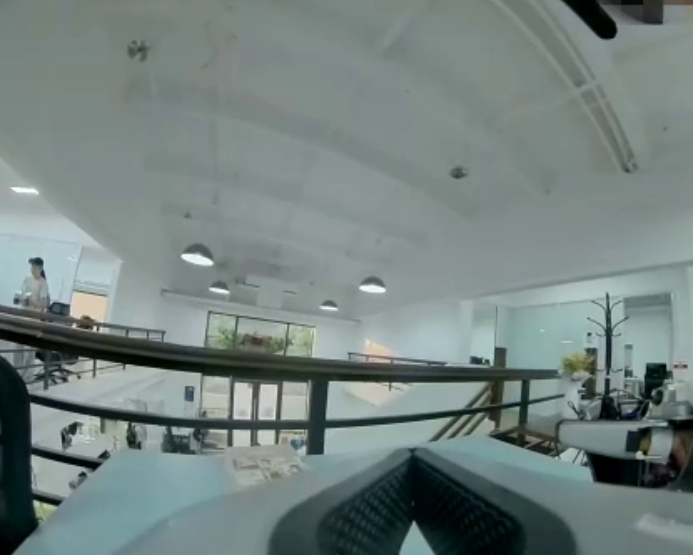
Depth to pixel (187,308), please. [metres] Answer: The depth is 6.48 meters.
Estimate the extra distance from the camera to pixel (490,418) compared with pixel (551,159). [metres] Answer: Just about 0.40 meters.
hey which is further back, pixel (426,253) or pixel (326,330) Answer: I think pixel (326,330).
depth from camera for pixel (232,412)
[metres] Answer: It's roughly 6.89 meters from the lens.
